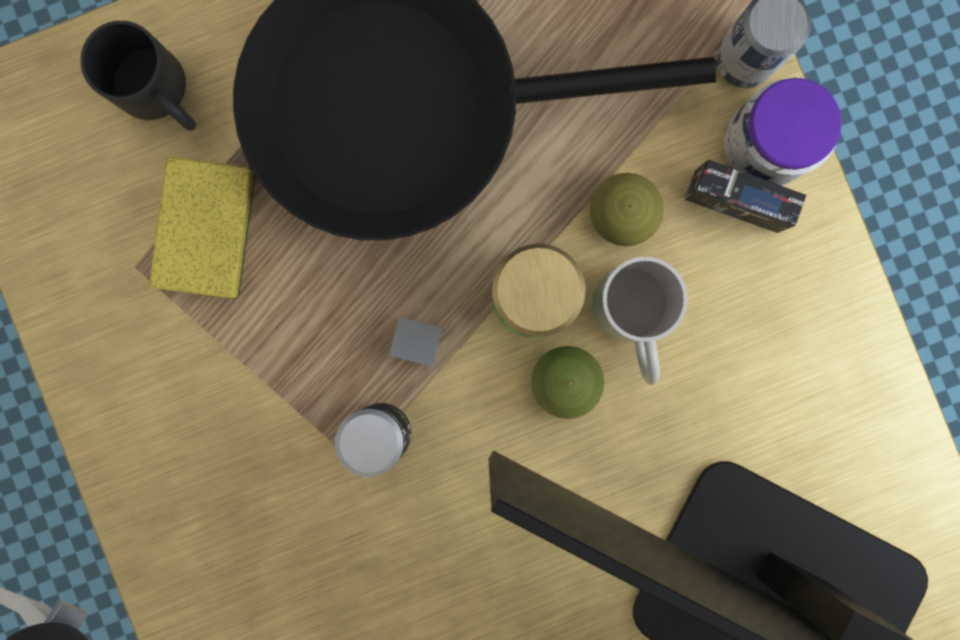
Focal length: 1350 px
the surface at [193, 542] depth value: 118.1cm
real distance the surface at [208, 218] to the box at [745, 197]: 45.4cm
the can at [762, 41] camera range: 105.3cm
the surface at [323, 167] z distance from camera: 118.2cm
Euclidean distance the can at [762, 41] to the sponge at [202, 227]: 49.0cm
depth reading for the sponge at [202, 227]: 115.9cm
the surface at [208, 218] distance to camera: 116.0cm
